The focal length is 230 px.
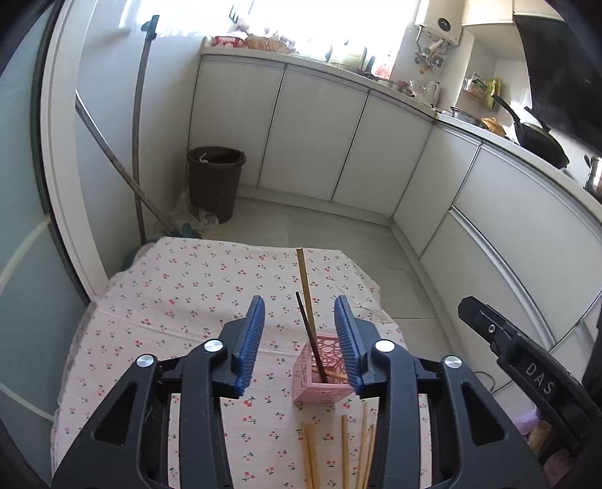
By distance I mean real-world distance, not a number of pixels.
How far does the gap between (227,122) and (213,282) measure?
857 millimetres

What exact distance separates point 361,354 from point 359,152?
3.827ft

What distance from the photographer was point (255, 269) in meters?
0.478

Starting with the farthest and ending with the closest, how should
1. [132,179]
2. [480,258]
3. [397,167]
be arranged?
1. [397,167]
2. [480,258]
3. [132,179]

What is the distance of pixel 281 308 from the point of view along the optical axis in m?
0.418

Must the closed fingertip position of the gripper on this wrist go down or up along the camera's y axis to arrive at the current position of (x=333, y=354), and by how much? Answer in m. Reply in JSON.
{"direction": "down", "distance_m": 0.126}

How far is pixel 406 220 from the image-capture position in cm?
118.8

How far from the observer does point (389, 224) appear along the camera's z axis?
4.525ft

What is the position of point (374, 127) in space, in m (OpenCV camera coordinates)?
(0.365, -0.584, 0.999)

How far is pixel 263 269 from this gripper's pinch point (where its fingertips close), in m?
0.363

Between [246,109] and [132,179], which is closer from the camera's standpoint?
[132,179]

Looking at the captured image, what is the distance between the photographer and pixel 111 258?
1.723 feet

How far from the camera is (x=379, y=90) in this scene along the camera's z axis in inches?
34.35

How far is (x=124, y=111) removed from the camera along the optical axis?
16.05 inches

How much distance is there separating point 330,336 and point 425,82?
183.3cm

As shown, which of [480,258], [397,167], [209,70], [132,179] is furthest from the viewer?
[397,167]

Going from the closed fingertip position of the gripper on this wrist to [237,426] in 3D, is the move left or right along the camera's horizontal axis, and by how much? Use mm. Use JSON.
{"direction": "left", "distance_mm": 86}

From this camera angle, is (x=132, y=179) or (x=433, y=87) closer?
(x=132, y=179)

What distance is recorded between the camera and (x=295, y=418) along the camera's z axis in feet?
0.880

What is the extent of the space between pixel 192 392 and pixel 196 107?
1.178 metres

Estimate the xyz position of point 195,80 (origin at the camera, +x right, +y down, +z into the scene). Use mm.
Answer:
(-483, -764, 790)

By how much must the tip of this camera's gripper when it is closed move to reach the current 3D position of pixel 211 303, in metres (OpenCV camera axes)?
(-0.159, 0.068, 0.254)

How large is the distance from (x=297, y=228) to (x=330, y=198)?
0.274 meters

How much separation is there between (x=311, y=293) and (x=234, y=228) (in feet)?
2.158

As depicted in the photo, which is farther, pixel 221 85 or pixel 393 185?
pixel 393 185

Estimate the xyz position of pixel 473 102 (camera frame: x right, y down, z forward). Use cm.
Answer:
(116.6, -97.0, 100.7)

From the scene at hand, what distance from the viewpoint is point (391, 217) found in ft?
4.430
